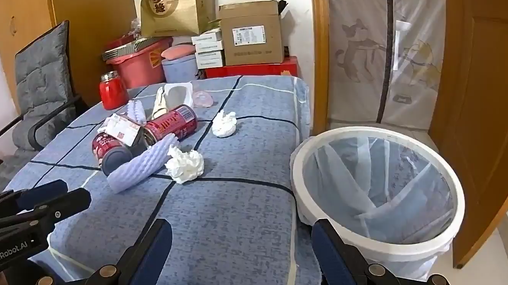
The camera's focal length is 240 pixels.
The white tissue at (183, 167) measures 4.8 centimetres across.
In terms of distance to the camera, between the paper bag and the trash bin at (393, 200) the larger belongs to the paper bag.
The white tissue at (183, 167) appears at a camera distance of 27.3 centimetres.
